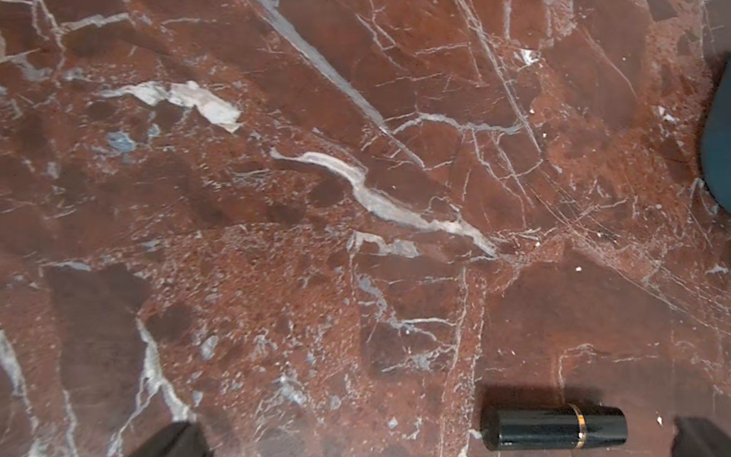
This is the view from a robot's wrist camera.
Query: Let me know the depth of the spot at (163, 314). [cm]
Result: The z-distance from the camera to the spot at (163, 314) is 21.9 cm.
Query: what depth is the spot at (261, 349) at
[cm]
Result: From the lens, the spot at (261, 349) is about 22.7 cm away.
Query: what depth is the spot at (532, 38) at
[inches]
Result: In this image, the depth of the spot at (532, 38) is roughly 10.9 in.
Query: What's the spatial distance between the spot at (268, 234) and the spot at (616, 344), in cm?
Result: Going straight from the spot at (268, 234) to the spot at (616, 344) covers 20.5 cm.
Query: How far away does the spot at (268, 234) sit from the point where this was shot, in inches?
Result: The spot at (268, 234) sits 9.1 in from the camera.
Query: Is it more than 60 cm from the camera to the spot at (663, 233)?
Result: No.
